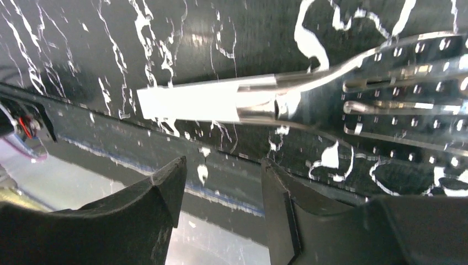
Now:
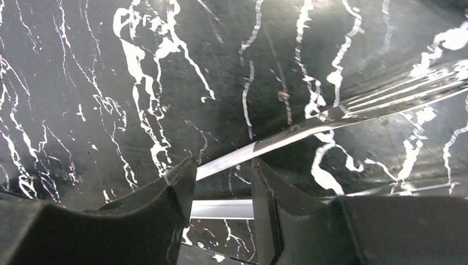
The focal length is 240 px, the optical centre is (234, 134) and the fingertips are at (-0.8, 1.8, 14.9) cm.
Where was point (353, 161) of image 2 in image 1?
[340, 16]
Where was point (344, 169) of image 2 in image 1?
[329, 29]
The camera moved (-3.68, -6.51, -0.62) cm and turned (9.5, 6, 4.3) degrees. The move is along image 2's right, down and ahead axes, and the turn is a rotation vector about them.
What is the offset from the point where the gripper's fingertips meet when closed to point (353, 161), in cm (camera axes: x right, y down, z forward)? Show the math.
In image 1: (340, 16)
Lens distortion: small
With the camera's turn undone = (340, 16) rotated by (-9.5, -6, -4.3) degrees = (299, 59)
Parallax in y = 59 - 161 = -102 px
Pixels from centre = 59 - 134 = -75 px
Depth = (focal length * move down - pixels from centre * move ahead) / parallax = (240 * (-6.51) - (-75) * (-0.62)) / (-102) = (-1562.4 - 46.5) / (-102) = -1608.9 / (-102) = 15.8 cm
Right of the camera = (x - centre x) * depth / focal length = (353 - 234) * 15.8 / 240 = 7.8 cm
Down from the camera = (y - centre y) * depth / focal length = (161 - 134) * 15.8 / 240 = 1.8 cm
From the fingertips = (right, down, depth) - fingertips = (7.8, 1.8, 15.8) - (-0.8, 1.8, 14.9) = (8.6, 0.0, 0.9) cm
Would the fingertips close on that exact spot? no
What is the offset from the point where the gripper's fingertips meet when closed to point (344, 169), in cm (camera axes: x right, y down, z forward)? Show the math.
In image 1: (329, 29)
Lens distortion: small
With the camera's turn undone = (329, 29) rotated by (-9.5, -6, -4.3) degrees = (291, 71)
Parallax in y = 71 - 169 = -98 px
Pixels from centre = 71 - 134 = -63 px
Depth = (focal length * move down - pixels from centre * move ahead) / parallax = (240 * (-6.51) - (-63) * (-0.62)) / (-98) = (-1562.4 - 39.06) / (-98) = -1601.46 / (-98) = 16.3 cm
Right of the camera = (x - centre x) * depth / focal length = (344 - 234) * 16.3 / 240 = 7.5 cm
Down from the camera = (y - centre y) * depth / focal length = (169 - 134) * 16.3 / 240 = 2.4 cm
From the fingertips = (right, down, depth) - fingertips = (7.5, 2.4, 16.3) - (-0.8, 1.8, 14.9) = (8.3, 0.6, 1.4) cm
Would the fingertips close on that exact spot? no
